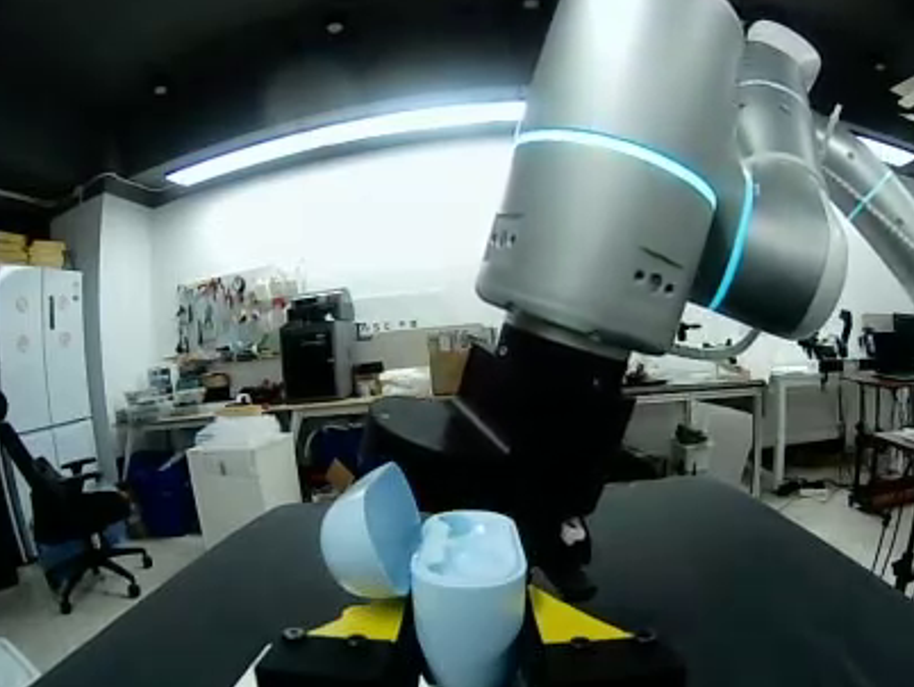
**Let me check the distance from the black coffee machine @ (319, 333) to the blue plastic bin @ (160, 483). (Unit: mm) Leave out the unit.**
1405

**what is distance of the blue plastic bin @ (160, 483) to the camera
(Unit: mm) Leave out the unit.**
2509

